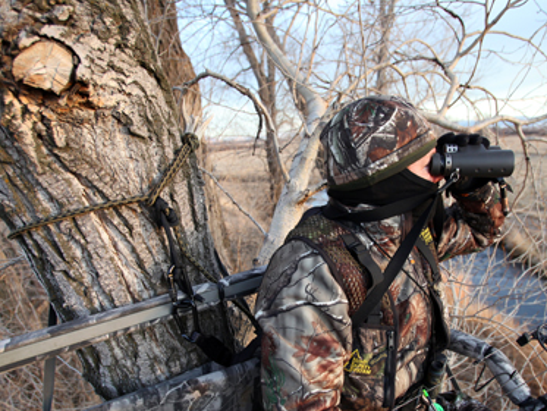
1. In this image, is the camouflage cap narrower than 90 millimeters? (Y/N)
N
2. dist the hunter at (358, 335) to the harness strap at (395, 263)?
162 millimeters
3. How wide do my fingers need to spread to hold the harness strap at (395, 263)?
25 millimeters
